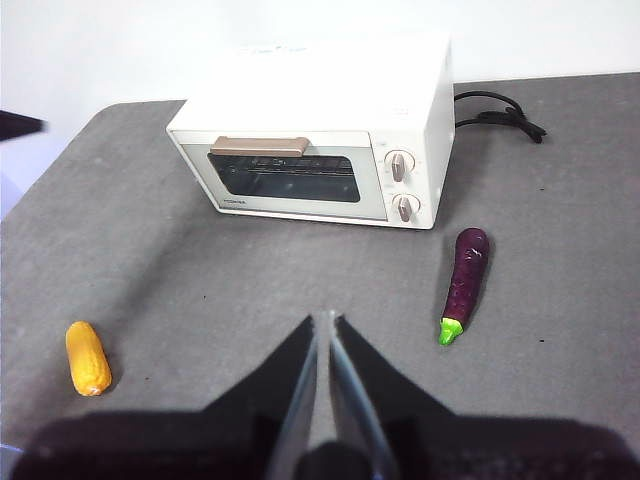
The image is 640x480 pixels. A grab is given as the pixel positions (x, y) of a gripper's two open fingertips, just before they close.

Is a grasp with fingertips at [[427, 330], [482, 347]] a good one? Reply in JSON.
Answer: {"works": false, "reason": "slips"}

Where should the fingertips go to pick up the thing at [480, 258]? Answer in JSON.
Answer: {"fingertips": [[443, 284], [488, 292]]}

